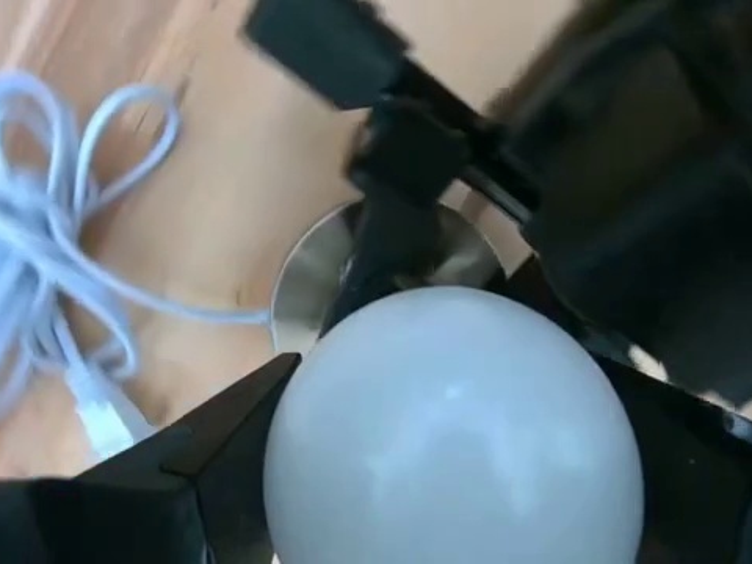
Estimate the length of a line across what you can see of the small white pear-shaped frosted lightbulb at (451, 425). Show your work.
Real size ≈ 5.4 cm
Endpoints: (273, 425), (629, 425)
Size in the image = 629 − 273 = 356 px
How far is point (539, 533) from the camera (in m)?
0.067
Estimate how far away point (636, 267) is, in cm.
7.7
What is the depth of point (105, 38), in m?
0.183
